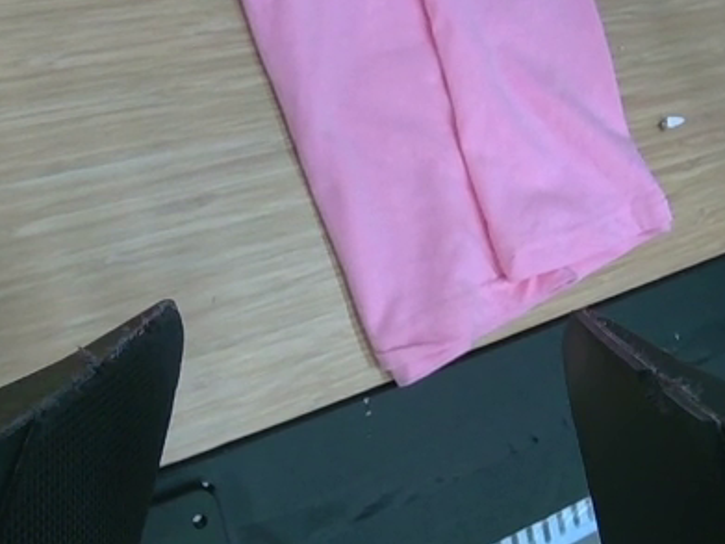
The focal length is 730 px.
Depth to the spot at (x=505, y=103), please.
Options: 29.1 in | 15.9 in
15.9 in
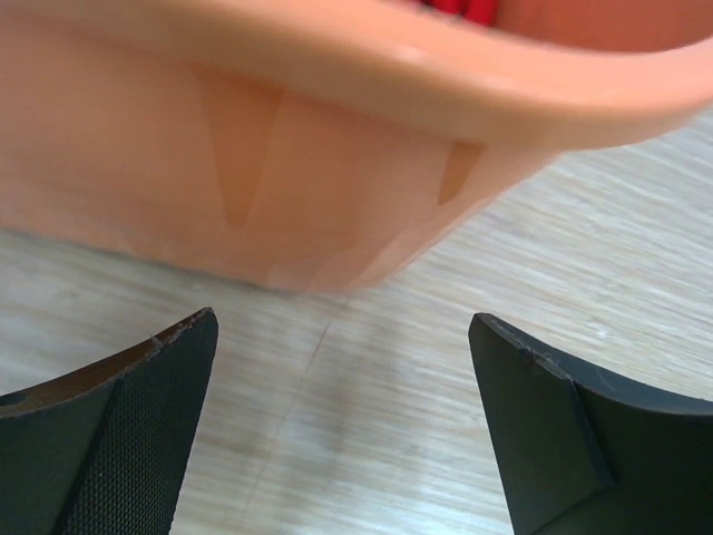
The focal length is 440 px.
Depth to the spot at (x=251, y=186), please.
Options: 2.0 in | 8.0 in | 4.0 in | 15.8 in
4.0 in
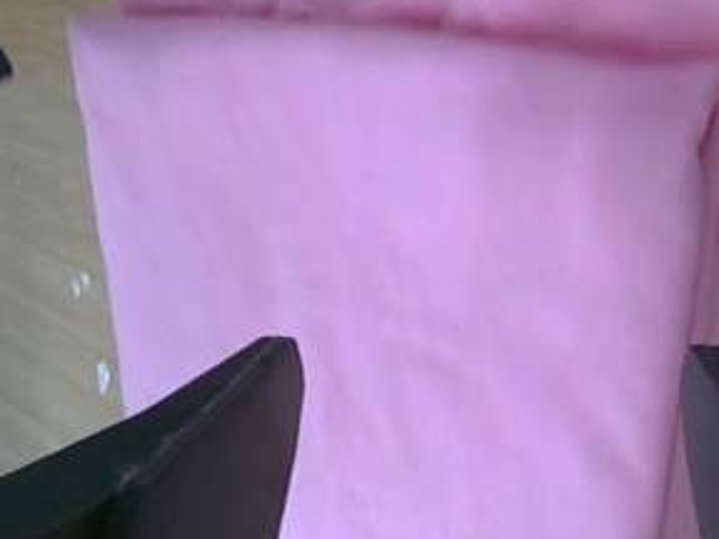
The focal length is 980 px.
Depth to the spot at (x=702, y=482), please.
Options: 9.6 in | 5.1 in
5.1 in
